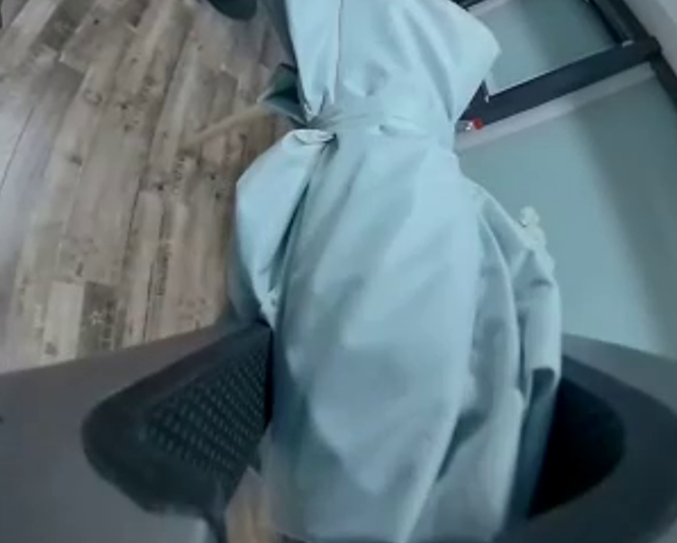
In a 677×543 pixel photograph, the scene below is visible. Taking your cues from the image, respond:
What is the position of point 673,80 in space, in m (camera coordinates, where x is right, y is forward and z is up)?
(1.415, 0.867, 0.691)

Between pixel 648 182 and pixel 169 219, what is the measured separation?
1.84m

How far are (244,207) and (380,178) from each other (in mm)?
44

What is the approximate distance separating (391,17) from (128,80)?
132.1cm

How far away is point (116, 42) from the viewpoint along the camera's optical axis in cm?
95.8

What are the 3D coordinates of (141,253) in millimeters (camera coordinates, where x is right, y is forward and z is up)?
(-626, 1053, 29)

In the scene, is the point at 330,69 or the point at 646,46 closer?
the point at 330,69

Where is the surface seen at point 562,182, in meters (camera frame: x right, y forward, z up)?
(0.978, 1.268, 0.337)

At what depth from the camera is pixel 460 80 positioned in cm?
10.9

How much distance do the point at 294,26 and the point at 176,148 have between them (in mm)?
1256

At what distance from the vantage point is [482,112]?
141.5 cm

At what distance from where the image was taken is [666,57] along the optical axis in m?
0.86

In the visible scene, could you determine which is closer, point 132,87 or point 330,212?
point 330,212

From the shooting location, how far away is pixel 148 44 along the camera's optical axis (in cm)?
105.7

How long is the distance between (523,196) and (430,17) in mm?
1527

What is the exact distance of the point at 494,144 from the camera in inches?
58.32

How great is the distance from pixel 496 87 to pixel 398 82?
179.5cm

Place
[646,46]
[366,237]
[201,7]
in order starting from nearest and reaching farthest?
1. [366,237]
2. [646,46]
3. [201,7]

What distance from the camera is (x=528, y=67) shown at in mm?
1343

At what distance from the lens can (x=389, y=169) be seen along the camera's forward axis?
0.10 meters

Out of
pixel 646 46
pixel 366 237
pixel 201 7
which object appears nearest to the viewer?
pixel 366 237

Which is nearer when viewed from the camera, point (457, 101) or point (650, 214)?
point (457, 101)

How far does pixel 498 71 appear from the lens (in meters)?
1.45
